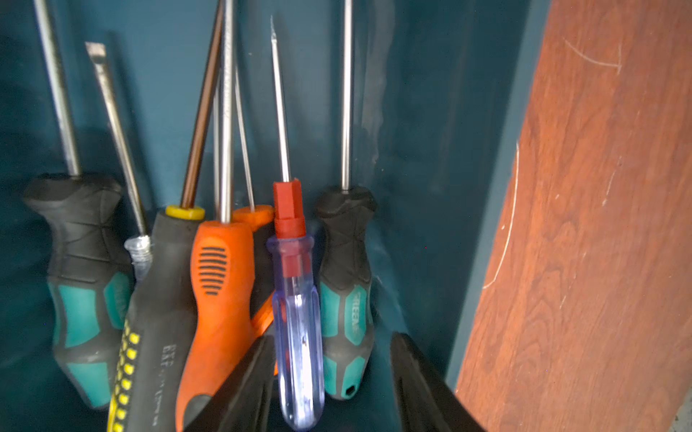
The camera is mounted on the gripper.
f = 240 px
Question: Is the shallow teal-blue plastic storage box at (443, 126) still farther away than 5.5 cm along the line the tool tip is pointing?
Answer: nope

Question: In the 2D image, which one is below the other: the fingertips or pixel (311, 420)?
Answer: pixel (311, 420)

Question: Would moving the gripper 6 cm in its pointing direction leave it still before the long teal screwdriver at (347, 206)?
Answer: nope

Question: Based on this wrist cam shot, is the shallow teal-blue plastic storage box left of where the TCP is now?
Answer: nope

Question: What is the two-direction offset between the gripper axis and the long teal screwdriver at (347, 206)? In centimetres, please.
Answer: right: 0.3 cm / up: 4.4 cm

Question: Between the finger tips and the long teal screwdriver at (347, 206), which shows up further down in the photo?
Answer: the finger tips

